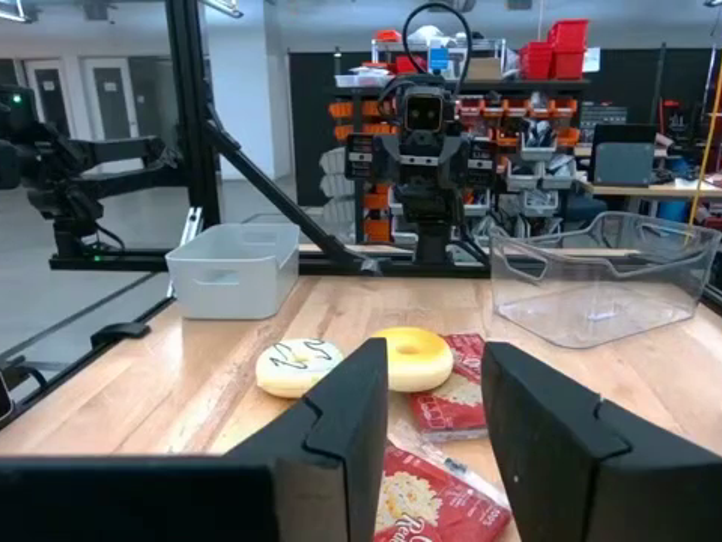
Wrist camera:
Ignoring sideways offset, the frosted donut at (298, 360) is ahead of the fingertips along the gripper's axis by 302 millimetres.
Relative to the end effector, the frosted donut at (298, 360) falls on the left.
